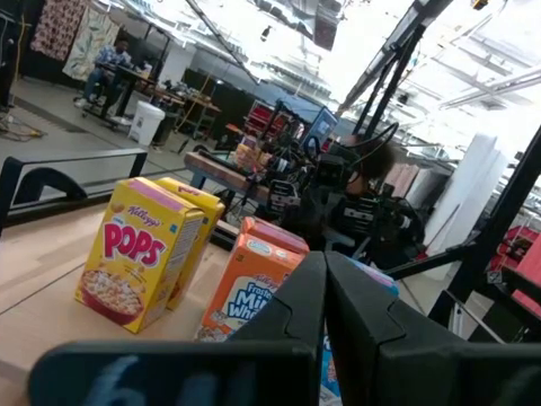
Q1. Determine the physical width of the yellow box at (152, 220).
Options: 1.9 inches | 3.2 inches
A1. 3.2 inches

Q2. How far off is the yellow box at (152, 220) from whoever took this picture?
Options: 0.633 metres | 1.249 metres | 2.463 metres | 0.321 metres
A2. 0.321 metres

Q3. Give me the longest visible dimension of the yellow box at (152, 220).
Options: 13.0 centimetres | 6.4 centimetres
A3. 13.0 centimetres

